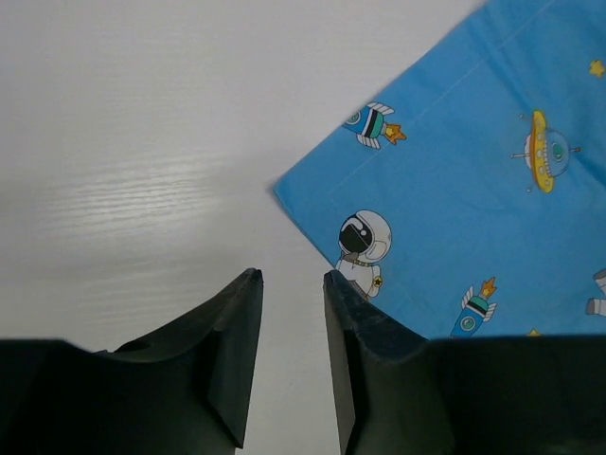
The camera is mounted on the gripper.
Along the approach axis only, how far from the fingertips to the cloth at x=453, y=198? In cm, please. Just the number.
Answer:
9.1
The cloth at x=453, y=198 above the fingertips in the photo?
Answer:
yes
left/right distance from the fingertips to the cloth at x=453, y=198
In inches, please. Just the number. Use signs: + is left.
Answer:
-4.1
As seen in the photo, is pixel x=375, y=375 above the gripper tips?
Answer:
no
